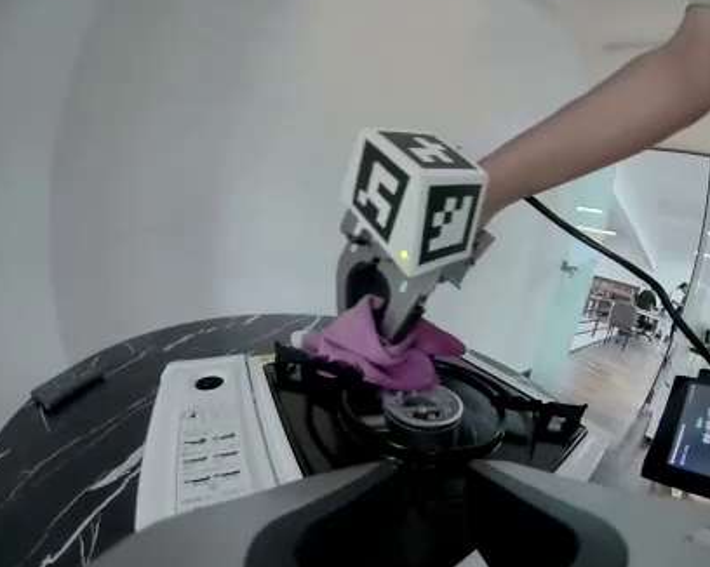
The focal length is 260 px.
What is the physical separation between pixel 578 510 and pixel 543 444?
0.138 metres

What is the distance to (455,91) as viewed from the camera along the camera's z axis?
94.0 centimetres

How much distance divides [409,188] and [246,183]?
2.515 ft

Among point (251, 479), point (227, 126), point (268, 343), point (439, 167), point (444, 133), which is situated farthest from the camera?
point (444, 133)

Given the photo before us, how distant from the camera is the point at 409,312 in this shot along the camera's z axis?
0.708 ft

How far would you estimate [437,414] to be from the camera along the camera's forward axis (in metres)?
0.181

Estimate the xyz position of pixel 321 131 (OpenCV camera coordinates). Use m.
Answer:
(-0.123, -0.476, 0.819)

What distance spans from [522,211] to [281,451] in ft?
4.956

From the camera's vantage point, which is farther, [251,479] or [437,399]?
[437,399]

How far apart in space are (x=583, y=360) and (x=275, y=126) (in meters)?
3.508

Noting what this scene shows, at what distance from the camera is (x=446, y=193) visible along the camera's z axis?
15.0 cm

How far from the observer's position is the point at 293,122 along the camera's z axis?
2.580ft

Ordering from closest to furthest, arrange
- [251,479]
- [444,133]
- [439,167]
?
[251,479] → [439,167] → [444,133]

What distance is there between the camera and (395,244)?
0.171 m

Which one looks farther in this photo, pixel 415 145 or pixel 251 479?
pixel 415 145

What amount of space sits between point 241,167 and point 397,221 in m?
0.767

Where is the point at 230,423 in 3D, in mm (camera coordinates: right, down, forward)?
(-85, 85, 156)

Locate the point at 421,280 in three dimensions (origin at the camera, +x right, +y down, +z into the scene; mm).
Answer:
(51, -3, 199)

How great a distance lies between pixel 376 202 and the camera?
177 millimetres

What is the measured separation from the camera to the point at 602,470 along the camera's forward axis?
773mm

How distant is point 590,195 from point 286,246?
6.863 ft

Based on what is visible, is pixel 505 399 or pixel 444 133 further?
pixel 444 133

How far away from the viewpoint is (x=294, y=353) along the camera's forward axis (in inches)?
9.21
